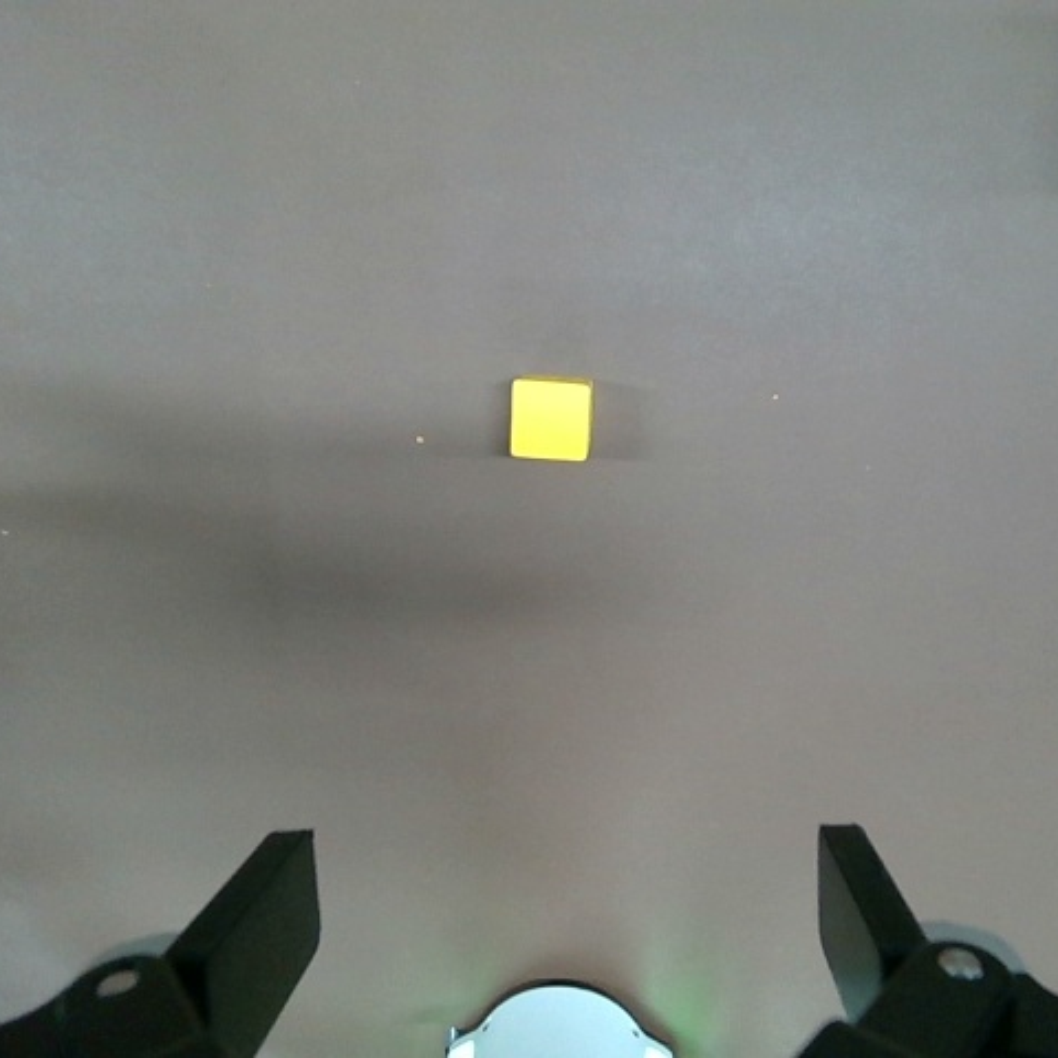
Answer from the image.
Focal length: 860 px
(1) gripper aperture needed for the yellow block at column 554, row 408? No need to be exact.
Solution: Something like 2 in.
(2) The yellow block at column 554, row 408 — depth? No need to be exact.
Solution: Somewhere near 21 in.
